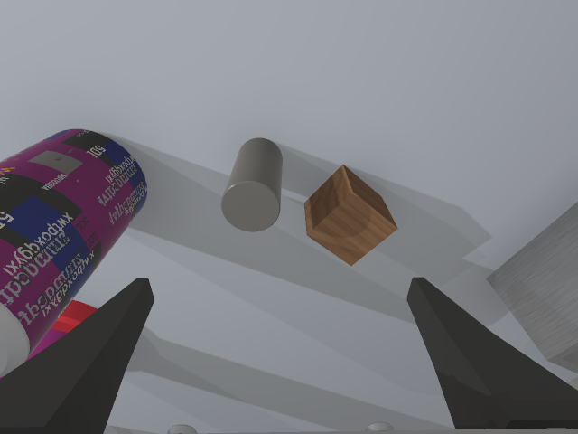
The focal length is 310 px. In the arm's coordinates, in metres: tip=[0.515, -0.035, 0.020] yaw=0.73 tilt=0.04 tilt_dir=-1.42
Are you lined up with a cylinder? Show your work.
Cylinder: at (254, 186)
Where the gripper would land: (285, 166)
Error right in the image: about -0.014 m
Error up in the image: about 0.016 m, after correcting for the viewing angle (in raw pixels, the point is below the landing spot)
Image right, in the arm's axes = (cos(yaw), sin(yaw)) = (cos(0.73), sin(0.73)) = (0.745, 0.667)
Image up, in the arm's axes = (-sin(yaw), cos(yaw)) = (-0.667, 0.745)
Move = error right * image right + error up * image up = -0.014 * (0.745, 0.667) + 0.016 * (-0.667, 0.745) = (-0.021, 0.003) m
Target = tip + move = (0.515, -0.035) + (-0.021, 0.003) = (0.494, -0.032) m
Distance to move = sqrt((-0.021)^2 + 0.003^2) = 0.021 m
Lined up (within 0.02 m)? 0.021 >= 0.02, so no
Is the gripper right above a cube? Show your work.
Cube: at (348, 216)
Where the gripper would land: (285, 166)
Error right in the image: about 0.037 m
Error up in the image: about -0.014 m
Image right, in the arm's axes = (cos(yaw), sin(yaw)) = (cos(0.73), sin(0.73)) = (0.745, 0.667)
Image up, in the arm's axes = (-sin(yaw), cos(yaw)) = (-0.667, 0.745)
Move = error right * image right + error up * image up = 0.037 * (0.745, 0.667) + (-0.014) * (-0.667, 0.745) = (0.037, 0.014) m
Target = tip + move = (0.515, -0.035) + (0.037, 0.014) = (0.552, -0.021) m
Distance to move = sqrt(0.037^2 + 0.014^2) = 0.040 m
Lined up (within 0.02 m)? 0.040 >= 0.02, so no
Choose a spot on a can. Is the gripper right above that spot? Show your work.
Can: at (58, 229)
Where the gripper would land: (285, 166)
Error right in the image: about -0.093 m
Error up in the image: about 0.005 m, after correcting for the viewing angle (in raw pixels, the point is below the landing spot)
Image right, in the arm's axes = (cos(yaw), sin(yaw)) = (cos(0.73), sin(0.73)) = (0.745, 0.667)
Image up, in the arm's axes = (-sin(yaw), cos(yaw)) = (-0.667, 0.745)
Move = error right * image right + error up * image up = -0.093 * (0.745, 0.667) + 0.005 * (-0.667, 0.745) = (-0.073, -0.058) m
Target = tip + move = (0.515, -0.035) + (-0.073, -0.058) = (0.442, -0.093) m
Distance to move = sqrt((-0.073)^2 + (-0.058)^2) = 0.093 m
Lined up (within 0.02 m)? 0.093 >= 0.02, so no
